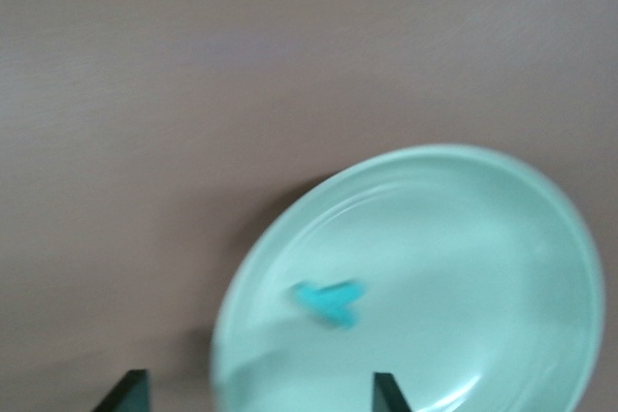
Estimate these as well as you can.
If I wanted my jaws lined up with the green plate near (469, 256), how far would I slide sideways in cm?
right 10.5
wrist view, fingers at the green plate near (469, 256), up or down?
up
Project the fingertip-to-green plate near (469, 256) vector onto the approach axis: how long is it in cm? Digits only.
4.9
